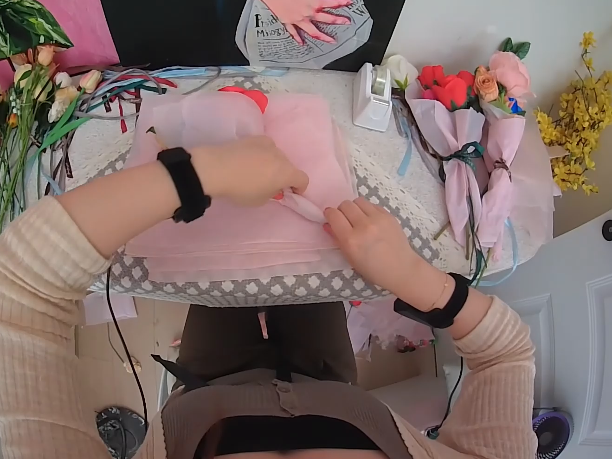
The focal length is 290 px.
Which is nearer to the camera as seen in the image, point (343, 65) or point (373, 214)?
point (373, 214)

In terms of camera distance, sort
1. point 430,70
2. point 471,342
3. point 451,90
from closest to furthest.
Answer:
1. point 471,342
2. point 451,90
3. point 430,70

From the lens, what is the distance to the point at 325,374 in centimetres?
50.0

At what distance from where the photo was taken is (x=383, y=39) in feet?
1.255

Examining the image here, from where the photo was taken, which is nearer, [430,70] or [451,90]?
[451,90]

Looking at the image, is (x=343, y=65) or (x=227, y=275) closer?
(x=227, y=275)

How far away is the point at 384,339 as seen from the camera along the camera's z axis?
117.3cm

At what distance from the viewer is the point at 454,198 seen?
38.5 centimetres

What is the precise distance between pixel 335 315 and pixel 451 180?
1.418 ft

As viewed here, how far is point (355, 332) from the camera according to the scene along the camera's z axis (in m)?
1.183

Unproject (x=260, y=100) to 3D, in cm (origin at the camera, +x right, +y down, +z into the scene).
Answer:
(-5.9, -17.1, 34.9)

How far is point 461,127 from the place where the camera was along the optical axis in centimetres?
37.7

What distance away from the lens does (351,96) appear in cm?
44.4

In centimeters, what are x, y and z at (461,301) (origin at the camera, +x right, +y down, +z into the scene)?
(17.9, 8.6, 28.9)

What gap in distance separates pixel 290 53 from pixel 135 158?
11.62 inches

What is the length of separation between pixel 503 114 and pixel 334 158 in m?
0.295

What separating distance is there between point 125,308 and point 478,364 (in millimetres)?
1184

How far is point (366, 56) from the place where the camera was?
41.8 centimetres

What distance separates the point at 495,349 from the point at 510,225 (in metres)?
0.263

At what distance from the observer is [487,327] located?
0.900ft

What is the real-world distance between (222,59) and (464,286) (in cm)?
50.5

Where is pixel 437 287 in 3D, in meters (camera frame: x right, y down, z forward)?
(0.145, 0.066, 0.290)

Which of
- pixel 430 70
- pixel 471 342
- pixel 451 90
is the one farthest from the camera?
pixel 430 70
